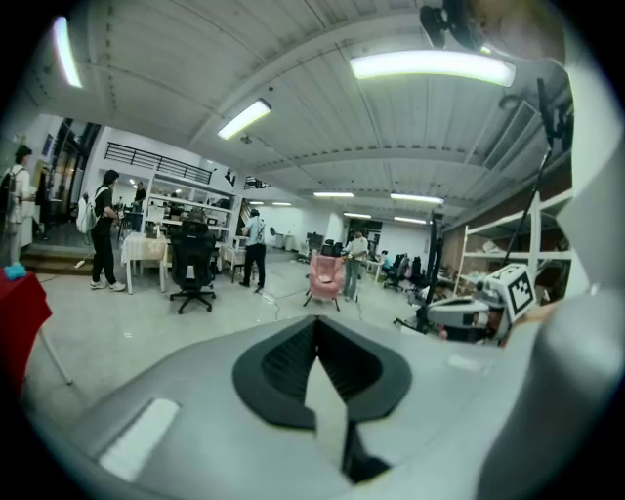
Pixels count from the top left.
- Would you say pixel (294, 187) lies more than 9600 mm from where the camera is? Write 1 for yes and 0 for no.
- 0
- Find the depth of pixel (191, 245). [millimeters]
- 1343 mm
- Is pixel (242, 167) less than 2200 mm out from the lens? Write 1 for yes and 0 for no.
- 0
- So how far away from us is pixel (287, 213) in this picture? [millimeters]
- 5625 mm
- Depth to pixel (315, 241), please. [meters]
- 5.141 m
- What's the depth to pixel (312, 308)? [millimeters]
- 2411 mm
